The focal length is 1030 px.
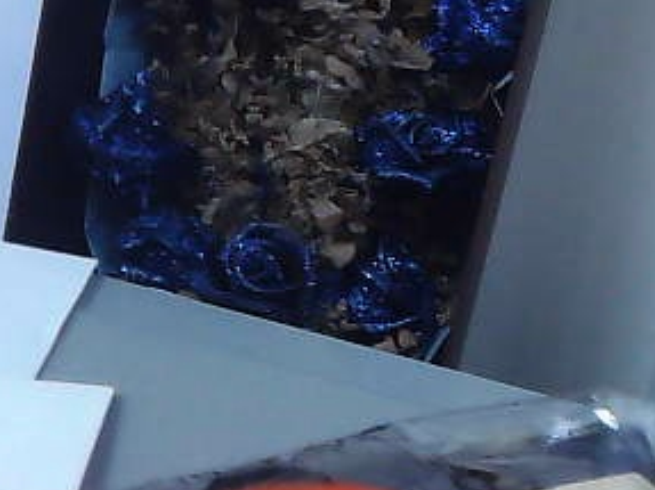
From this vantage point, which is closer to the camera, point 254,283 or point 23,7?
point 254,283

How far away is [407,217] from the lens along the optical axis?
1.512 ft

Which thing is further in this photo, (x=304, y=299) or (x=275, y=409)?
(x=304, y=299)

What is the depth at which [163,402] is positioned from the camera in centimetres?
25.7

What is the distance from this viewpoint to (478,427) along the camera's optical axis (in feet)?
0.874

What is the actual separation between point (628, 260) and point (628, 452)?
0.367 metres

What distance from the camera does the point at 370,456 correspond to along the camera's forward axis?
0.225m

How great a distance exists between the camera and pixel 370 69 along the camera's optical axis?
474mm

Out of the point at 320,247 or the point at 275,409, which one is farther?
the point at 320,247

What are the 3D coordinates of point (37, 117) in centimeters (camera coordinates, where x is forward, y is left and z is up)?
(46.7, 12.4, 5.5)

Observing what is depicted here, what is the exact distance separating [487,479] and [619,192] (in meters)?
0.391

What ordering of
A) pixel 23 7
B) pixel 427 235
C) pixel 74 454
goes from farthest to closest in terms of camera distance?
pixel 23 7
pixel 427 235
pixel 74 454

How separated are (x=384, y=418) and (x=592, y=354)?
14.44 inches

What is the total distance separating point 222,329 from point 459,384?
71mm

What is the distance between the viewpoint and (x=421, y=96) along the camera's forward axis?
0.468 m

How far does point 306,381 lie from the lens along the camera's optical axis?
0.281 m

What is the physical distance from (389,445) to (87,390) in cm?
7.4

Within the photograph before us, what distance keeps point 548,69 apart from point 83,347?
0.369 m

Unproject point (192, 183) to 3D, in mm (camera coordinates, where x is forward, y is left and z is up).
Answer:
(481, 61, 28)

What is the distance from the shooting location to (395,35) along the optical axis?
47.5 centimetres

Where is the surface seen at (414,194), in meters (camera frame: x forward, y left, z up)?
(0.458, -0.038, 0.022)

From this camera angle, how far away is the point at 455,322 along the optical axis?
0.456m

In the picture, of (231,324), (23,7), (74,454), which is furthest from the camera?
(23,7)
